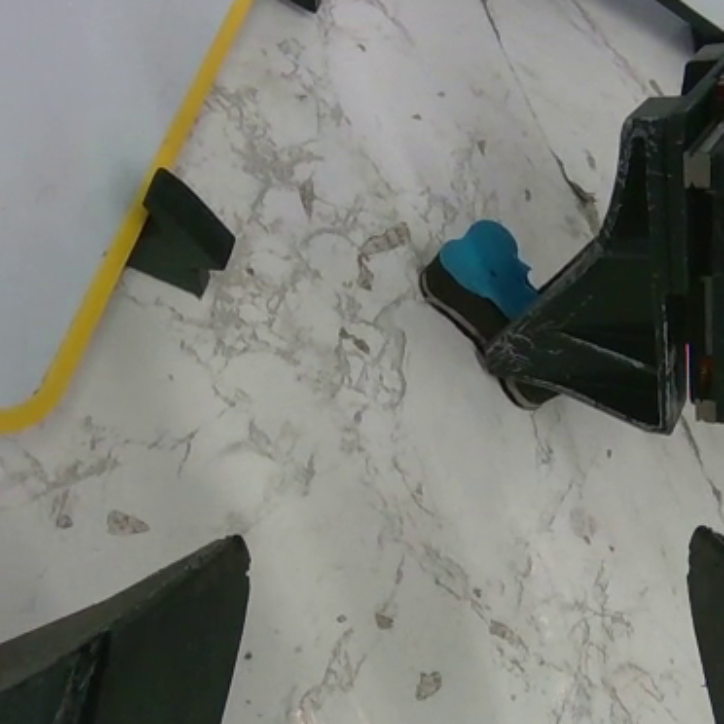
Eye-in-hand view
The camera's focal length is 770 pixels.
1. does the tool need to go right to center on the whiteboard at 10,113
a) No
b) Yes
a
2. Would the hand remain short of the whiteboard at 10,113 following a 62 millimetres forward move along its axis?
a) Yes
b) No
a
